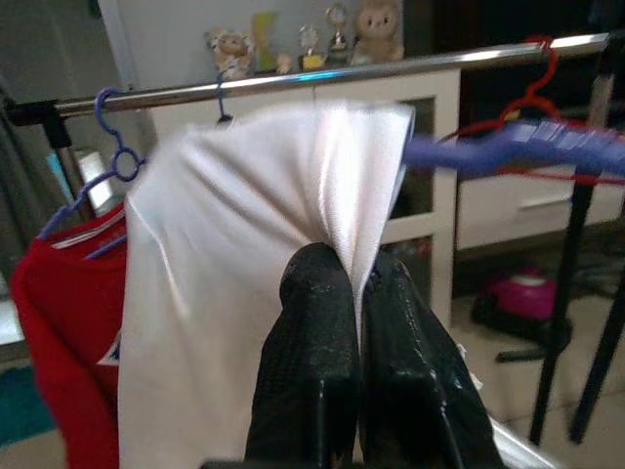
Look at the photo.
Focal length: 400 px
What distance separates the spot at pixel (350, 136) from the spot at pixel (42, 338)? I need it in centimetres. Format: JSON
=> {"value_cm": 47.8}
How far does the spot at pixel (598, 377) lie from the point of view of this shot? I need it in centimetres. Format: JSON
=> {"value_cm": 81.7}
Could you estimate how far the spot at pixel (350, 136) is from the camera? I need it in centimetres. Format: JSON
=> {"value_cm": 10.2}
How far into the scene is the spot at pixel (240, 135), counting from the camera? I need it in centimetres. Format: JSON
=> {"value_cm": 12.0}
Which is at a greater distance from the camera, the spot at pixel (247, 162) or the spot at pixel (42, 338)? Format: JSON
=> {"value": "spot at pixel (42, 338)"}
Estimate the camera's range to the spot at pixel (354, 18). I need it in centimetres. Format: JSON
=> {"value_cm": 111.1}
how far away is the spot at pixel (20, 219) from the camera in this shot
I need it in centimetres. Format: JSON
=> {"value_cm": 100.0}
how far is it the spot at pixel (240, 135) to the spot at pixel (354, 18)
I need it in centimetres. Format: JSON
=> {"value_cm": 116.1}
